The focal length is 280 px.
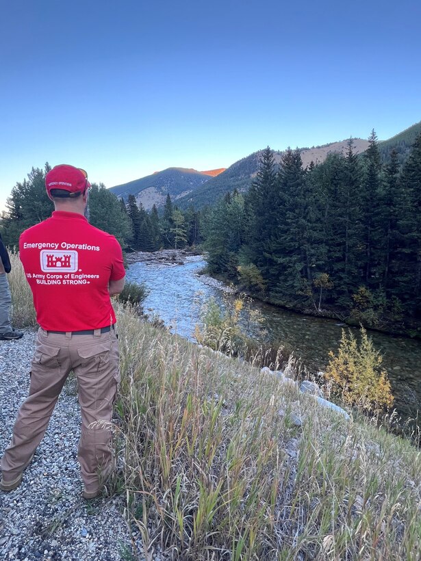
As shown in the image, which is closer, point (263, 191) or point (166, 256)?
point (263, 191)

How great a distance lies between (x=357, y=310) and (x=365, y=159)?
20.6 m

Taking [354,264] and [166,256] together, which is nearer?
[354,264]

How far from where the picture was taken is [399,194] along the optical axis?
18984mm

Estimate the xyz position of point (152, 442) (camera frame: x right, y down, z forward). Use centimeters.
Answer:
(-41, 113, 196)

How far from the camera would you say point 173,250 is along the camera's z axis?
62375 mm

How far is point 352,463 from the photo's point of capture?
2.12 meters

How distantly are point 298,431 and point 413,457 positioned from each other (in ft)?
4.39

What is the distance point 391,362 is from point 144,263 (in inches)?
1471

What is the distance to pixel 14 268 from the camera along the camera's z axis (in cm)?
724

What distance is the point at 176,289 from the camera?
24.5m

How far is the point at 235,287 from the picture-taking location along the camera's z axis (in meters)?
27.6

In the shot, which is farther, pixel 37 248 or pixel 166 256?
pixel 166 256

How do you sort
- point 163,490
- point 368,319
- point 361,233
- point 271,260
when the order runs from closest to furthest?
1. point 163,490
2. point 368,319
3. point 361,233
4. point 271,260

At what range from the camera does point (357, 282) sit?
2108 centimetres

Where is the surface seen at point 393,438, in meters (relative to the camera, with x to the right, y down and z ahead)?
(2.63, 2.27, 4.04)

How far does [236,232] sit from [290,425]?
32620 mm

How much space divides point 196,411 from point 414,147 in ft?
77.9

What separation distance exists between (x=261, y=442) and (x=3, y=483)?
5.85 feet

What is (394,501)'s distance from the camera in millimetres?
1680

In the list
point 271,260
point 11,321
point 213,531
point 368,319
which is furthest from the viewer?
point 271,260

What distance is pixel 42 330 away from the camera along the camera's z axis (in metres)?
1.95

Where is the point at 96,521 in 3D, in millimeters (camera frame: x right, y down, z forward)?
(-700, 1477, 1724)
